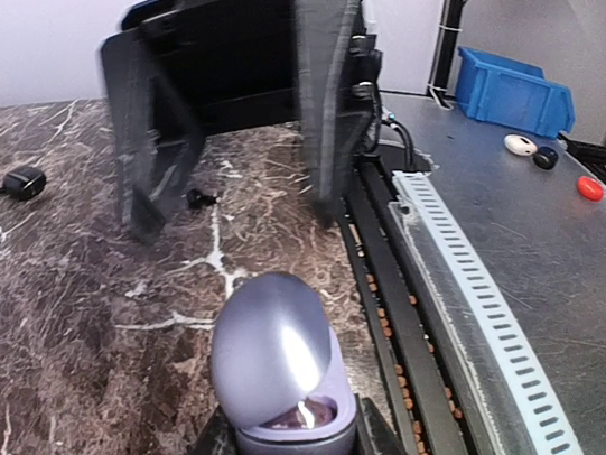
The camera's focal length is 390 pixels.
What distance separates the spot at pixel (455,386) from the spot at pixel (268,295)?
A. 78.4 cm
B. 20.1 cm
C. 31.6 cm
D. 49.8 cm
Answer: B
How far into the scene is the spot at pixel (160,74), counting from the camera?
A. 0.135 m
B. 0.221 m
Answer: A
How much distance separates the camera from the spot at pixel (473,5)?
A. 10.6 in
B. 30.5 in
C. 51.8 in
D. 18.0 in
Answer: B
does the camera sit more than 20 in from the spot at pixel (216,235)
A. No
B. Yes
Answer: A
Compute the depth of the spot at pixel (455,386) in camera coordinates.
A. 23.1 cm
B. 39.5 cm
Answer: A
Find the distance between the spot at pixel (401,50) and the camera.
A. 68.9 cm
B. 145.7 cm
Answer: A
